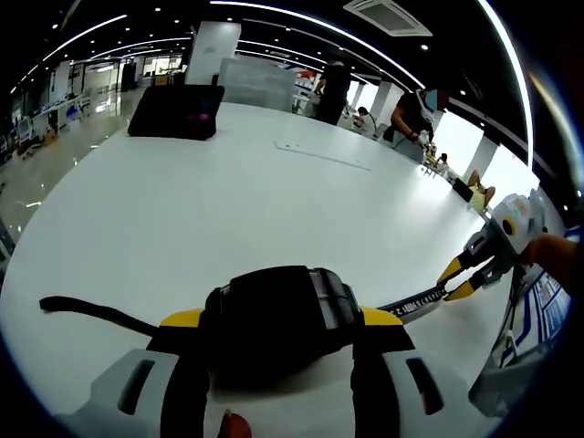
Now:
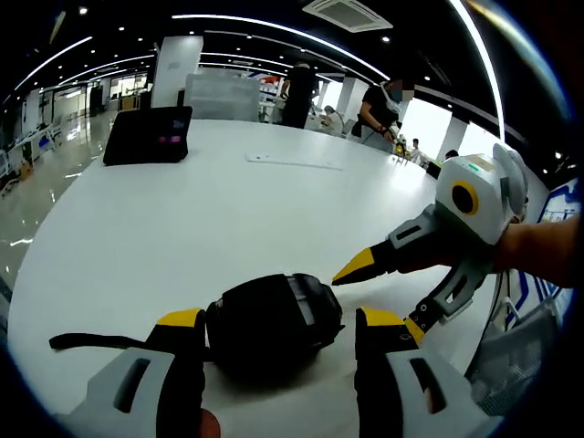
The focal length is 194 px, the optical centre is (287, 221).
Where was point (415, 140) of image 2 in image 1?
[444, 154]
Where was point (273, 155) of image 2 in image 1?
[302, 146]
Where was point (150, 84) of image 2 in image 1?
[184, 65]
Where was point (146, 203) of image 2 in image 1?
[165, 176]
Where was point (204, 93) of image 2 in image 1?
[238, 79]
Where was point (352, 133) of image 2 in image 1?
[384, 138]
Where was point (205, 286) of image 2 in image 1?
[212, 267]
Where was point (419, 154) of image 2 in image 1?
[446, 169]
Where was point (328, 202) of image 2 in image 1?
[354, 200]
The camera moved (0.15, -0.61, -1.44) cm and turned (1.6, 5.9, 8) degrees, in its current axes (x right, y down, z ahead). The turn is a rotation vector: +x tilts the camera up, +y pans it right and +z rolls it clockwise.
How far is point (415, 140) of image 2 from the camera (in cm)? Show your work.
Same point in image 1: (444, 154)
Lens distortion: too large to triangulate
Depth ≈ 418.0 cm
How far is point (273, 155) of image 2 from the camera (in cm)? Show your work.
Same point in image 1: (302, 146)
Lens distortion: small
With the camera's turn undone = (302, 146) rotated by (-1.6, -5.9, -8) degrees = (272, 152)
Parallax in y = 152 - 155 = -3 px, too small to triangulate
Depth ≈ 54.1 cm
